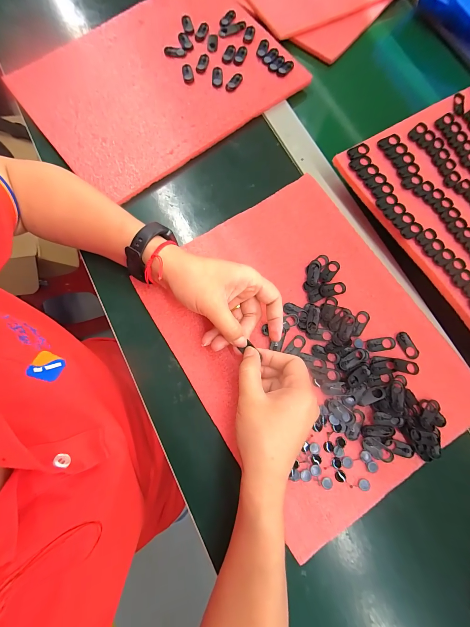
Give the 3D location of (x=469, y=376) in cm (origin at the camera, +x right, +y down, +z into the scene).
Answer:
(25.4, 7.0, 29.2)

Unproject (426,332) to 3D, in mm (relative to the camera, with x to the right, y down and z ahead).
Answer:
(214, 24, 301)

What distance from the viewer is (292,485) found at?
255mm

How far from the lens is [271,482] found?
0.629 ft

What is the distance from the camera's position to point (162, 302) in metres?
0.294

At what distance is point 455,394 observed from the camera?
0.935 ft

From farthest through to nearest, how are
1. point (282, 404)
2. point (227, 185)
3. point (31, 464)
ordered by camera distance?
point (227, 185) → point (282, 404) → point (31, 464)

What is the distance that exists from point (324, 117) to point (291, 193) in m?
0.547

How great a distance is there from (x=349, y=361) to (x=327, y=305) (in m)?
0.065

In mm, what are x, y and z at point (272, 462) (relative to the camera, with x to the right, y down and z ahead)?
(28, 114, 194)

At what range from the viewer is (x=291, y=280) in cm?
31.1

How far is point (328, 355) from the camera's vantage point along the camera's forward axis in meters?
0.287

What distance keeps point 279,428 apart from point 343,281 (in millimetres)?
191

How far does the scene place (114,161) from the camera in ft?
1.097

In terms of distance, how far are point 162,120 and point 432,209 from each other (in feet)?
1.168

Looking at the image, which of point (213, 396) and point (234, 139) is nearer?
point (213, 396)

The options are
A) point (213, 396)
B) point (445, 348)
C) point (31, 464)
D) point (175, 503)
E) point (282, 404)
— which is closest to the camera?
point (31, 464)

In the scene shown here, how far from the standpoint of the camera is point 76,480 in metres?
0.189

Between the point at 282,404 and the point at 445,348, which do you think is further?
the point at 445,348

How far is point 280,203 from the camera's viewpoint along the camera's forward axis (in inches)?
13.28

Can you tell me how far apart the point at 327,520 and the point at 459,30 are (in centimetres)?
72.8

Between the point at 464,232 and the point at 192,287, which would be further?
the point at 464,232

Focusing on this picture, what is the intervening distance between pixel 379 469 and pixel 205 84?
52.2cm
